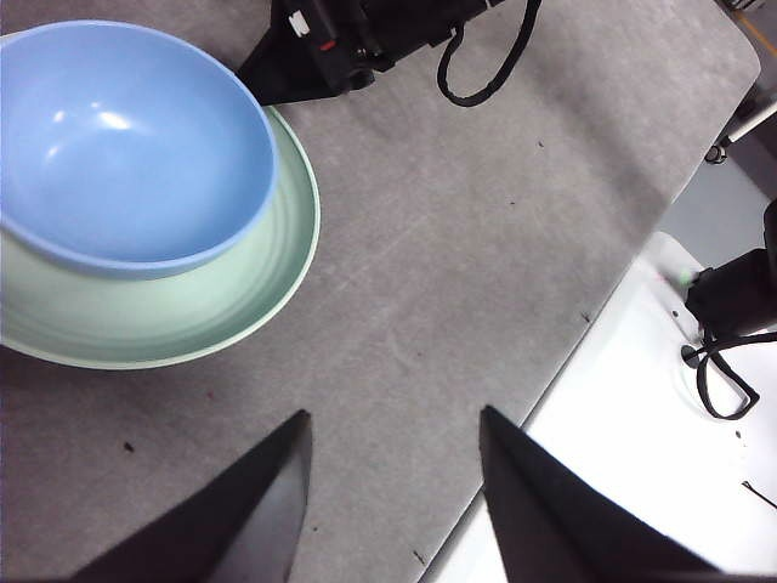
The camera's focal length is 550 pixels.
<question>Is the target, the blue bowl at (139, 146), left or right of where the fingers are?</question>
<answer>left</answer>
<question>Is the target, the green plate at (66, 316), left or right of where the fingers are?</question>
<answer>left</answer>
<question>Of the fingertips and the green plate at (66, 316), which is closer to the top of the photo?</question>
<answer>the green plate at (66, 316)</answer>
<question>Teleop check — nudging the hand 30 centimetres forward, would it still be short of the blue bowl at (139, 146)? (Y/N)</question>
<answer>N</answer>
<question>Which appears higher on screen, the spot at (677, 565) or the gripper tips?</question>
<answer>the gripper tips</answer>
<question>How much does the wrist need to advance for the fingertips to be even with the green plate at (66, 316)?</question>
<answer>13.2 centimetres</answer>
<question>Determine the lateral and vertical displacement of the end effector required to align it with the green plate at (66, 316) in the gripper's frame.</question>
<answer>15.5 centimetres left / 3.0 centimetres down</answer>
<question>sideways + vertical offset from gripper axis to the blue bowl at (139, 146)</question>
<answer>14.5 centimetres left / 3.9 centimetres up</answer>
